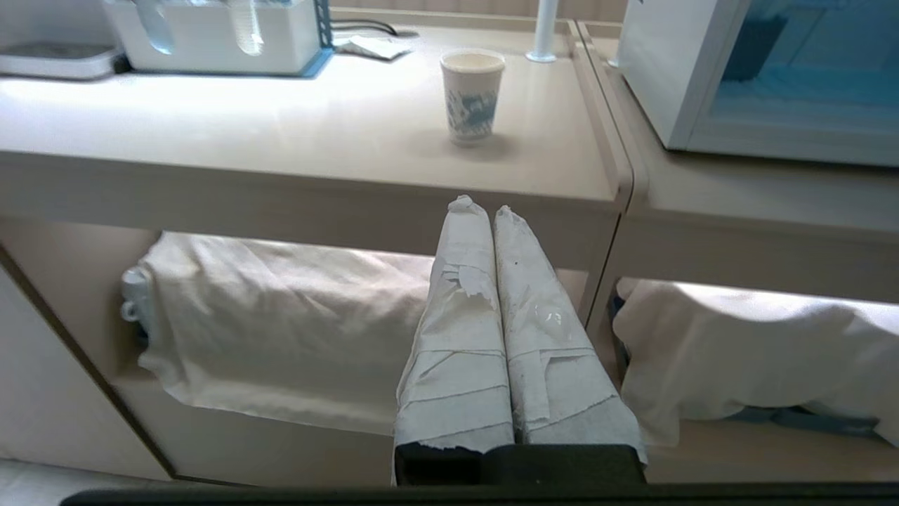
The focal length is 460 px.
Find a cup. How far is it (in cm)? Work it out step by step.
Position in the image: (471, 94)
Edge pixels: (471, 50), (478, 139)
Apparent size = √((478 − 471)² + (139 − 50)²) = 89 px
Physical size ≈ 10.6 cm
Depth = focal length × physical size / apparent size = 460 × 10.6 / 89 = 54.8 cm
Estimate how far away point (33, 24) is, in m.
0.749
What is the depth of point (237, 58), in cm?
72.5
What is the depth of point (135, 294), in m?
0.825
